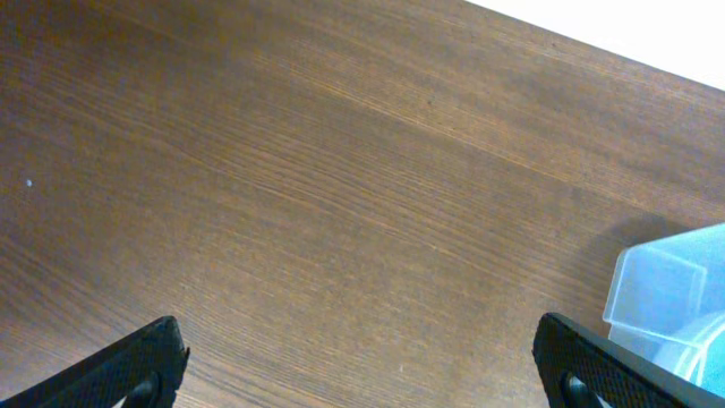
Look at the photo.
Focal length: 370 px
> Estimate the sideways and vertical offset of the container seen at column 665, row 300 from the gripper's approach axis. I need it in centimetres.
Right 25.3 centimetres, down 13.5 centimetres
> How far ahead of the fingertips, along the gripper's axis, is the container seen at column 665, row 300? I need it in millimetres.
Around 169 millimetres
